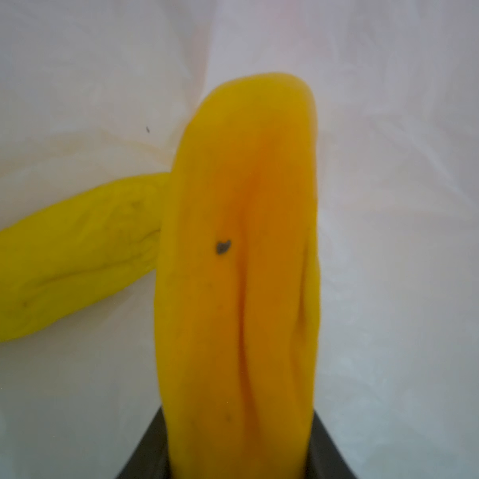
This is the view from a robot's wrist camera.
Report the horizontal and vertical correction that brings the gripper in line with the yellow oblong fruit seen at x=78, y=250. (in mm) Say it as you would aloud. Left by seventy-eight millimetres, then up by twenty-nine millimetres.
Depth to the yellow oblong fruit seen at x=78, y=250, please. (in mm) Say it as you would aloud. One hundred thirty-one millimetres.
